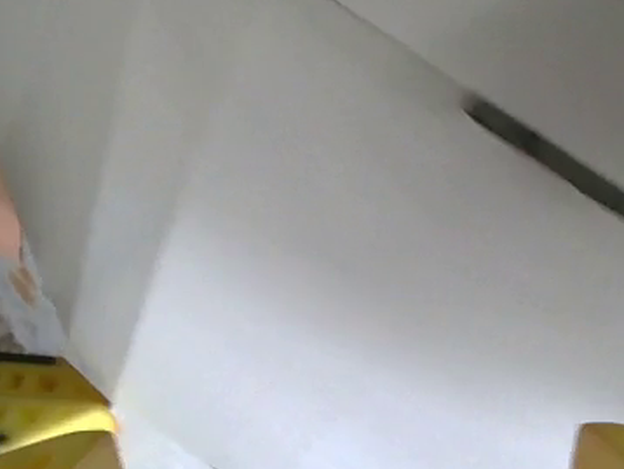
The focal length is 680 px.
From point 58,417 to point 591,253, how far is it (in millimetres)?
207

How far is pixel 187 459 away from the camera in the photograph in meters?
0.270

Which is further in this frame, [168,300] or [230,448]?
[230,448]

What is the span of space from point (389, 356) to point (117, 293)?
0.093 m

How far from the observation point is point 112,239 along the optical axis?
0.676 feet

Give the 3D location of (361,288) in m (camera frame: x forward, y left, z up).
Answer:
(0.169, -0.012, -0.013)

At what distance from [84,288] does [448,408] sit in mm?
127

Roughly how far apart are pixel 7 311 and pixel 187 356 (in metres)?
0.528

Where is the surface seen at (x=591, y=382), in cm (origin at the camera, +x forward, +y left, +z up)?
(15.5, -6.4, -3.4)

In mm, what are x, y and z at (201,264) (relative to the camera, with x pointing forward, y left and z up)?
(189, 30, -8)

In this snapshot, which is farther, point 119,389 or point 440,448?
point 119,389

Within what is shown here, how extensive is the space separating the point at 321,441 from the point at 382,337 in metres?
0.061

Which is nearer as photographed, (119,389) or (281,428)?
(281,428)

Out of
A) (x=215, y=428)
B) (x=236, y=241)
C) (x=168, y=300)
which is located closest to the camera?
(x=236, y=241)

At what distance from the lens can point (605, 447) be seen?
0.083 m

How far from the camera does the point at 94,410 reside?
0.264 meters

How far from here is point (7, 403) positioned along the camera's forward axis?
0.265 metres

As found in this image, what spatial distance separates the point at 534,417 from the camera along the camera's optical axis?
171 mm

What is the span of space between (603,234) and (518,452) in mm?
78

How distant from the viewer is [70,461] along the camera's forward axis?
8.2 centimetres

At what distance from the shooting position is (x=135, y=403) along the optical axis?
0.258 meters

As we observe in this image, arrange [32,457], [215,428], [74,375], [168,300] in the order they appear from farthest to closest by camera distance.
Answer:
1. [74,375]
2. [215,428]
3. [168,300]
4. [32,457]

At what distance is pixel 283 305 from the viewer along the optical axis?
0.608 feet
